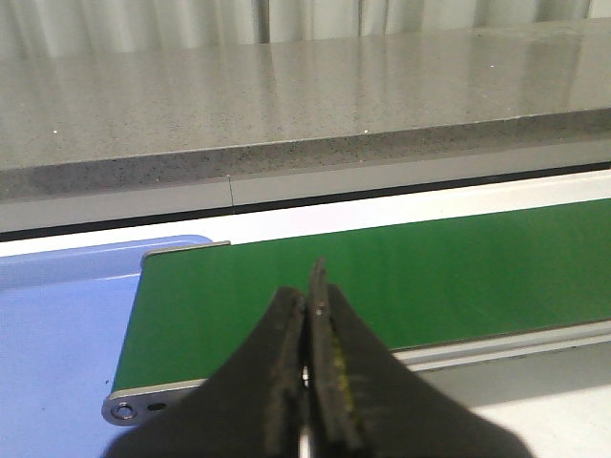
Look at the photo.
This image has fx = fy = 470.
Q1. Which has more distance from the camera: the point at (178, 269) or the point at (184, 39)?
A: the point at (178, 269)
B: the point at (184, 39)
A1. B

Q2. Please report the distance between the lens and the point at (589, 359).
A: 21 cm
B: 72 cm
C: 39 cm
D: 12 cm
A2. C

Q3. Tell me the distance from the viewpoint to the point at (138, 164).
A: 55 cm
B: 87 cm
A3. A

Q4. How far does the camera sit from the point at (536, 247)?
A: 41 cm
B: 14 cm
C: 24 cm
D: 8 cm
A4. A

Q5. From the camera's point of view, which is nearer: the point at (305, 394) or the point at (169, 333)?
A: the point at (305, 394)
B: the point at (169, 333)
A5. A

Q6. How far apart are the point at (178, 269) and the point at (536, 247) in real space, point to point?
A: 30 cm
B: 7 cm
C: 3 cm
D: 15 cm
A6. A

